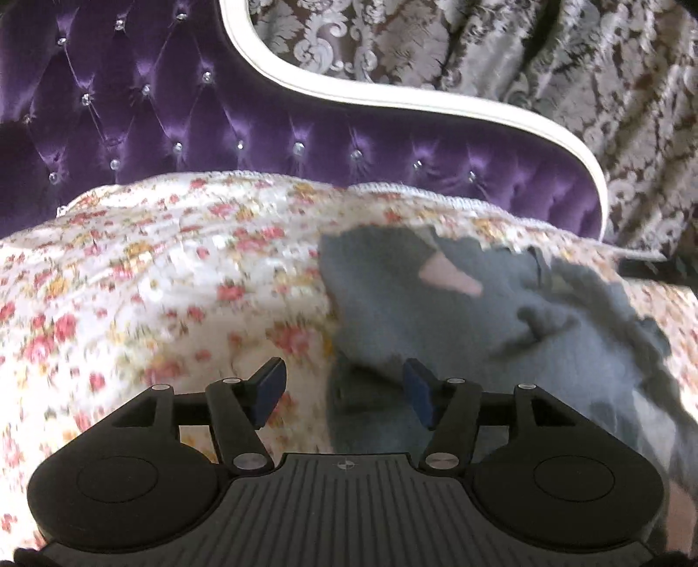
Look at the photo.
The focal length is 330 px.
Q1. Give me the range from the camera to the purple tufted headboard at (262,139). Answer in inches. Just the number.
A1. 17.3

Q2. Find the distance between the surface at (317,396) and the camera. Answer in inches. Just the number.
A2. 6.9

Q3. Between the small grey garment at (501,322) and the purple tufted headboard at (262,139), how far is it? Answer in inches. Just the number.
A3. 16.0

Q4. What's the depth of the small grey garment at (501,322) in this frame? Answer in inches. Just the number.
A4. 9.7

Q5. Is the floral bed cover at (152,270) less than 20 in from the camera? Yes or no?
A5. yes

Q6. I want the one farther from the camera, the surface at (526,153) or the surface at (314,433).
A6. surface at (526,153)

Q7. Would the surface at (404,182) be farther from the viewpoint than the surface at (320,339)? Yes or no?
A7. yes

